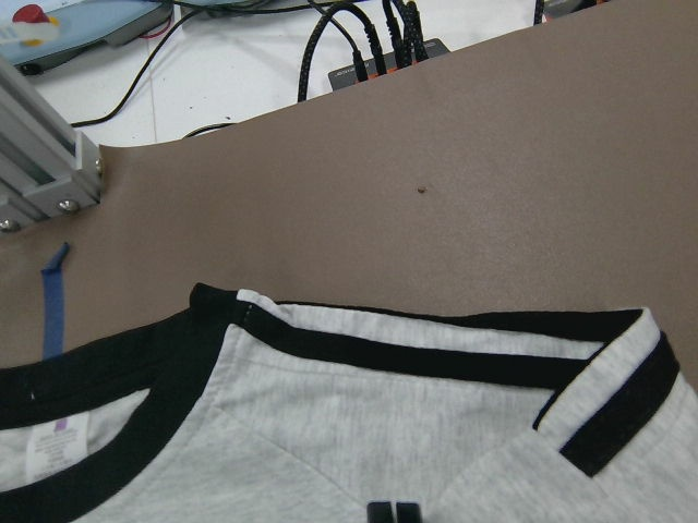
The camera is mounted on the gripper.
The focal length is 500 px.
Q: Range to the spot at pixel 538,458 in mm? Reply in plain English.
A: Looking through the camera, the spot at pixel 538,458 is about 154 mm away.
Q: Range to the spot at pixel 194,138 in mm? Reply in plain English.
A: Looking through the camera, the spot at pixel 194,138 is about 278 mm away.
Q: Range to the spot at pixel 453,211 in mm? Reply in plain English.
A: Looking through the camera, the spot at pixel 453,211 is about 232 mm away.
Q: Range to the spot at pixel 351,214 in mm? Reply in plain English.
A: Looking through the camera, the spot at pixel 351,214 is about 241 mm away.
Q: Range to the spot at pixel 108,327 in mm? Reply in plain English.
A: Looking through the camera, the spot at pixel 108,327 is about 235 mm away.
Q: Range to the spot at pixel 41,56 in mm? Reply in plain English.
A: Looking through the camera, the spot at pixel 41,56 is about 469 mm away.
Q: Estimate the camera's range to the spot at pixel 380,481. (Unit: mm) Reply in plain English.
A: The range from the camera to the spot at pixel 380,481 is 183 mm.
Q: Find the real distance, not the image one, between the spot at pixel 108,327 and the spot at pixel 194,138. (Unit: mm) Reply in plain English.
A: From the spot at pixel 108,327 to the spot at pixel 194,138 it is 111 mm.
